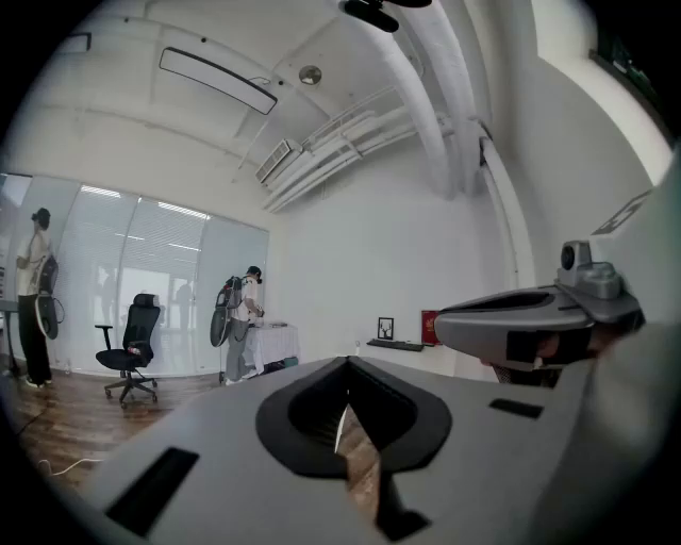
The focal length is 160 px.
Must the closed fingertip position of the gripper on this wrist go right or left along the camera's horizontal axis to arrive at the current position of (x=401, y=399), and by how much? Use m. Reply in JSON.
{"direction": "right", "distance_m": 0.017}

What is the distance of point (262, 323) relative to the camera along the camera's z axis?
2180 mm

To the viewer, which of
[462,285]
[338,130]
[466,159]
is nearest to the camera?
[466,159]

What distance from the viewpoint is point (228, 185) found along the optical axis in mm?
2115

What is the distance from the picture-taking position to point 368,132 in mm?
1420

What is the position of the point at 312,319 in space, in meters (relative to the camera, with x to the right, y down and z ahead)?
(-0.414, 0.604, 2.086)

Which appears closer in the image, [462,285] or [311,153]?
[462,285]

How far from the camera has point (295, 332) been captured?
226.8 cm

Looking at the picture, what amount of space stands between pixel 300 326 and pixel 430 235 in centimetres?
199.9

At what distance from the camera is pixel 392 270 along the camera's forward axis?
147.1cm

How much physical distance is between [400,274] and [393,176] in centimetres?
108.1

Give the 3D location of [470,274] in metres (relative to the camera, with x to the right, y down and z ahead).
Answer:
(0.972, -0.005, 1.042)

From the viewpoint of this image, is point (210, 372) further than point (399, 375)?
Yes

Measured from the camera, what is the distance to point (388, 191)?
1575 mm

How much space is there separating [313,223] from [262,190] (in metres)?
1.352

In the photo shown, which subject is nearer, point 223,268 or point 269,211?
point 223,268

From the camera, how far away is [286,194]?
7.388ft

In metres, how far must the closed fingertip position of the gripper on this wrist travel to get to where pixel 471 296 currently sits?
1.328

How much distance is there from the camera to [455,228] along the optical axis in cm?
114.0

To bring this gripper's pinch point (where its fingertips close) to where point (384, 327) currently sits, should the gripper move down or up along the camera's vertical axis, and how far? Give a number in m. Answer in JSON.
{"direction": "down", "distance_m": 0.440}

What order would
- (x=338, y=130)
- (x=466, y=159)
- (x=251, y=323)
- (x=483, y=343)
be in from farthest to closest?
(x=251, y=323), (x=338, y=130), (x=466, y=159), (x=483, y=343)

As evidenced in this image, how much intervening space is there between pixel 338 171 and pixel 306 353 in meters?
2.669

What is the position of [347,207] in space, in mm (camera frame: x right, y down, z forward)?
(51, -849, 1924)

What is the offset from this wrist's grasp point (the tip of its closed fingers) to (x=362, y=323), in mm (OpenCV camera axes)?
(187, 443, 1494)

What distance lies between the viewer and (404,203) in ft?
4.759

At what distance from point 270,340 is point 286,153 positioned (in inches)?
93.91

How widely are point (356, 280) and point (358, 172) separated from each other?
4.616 feet
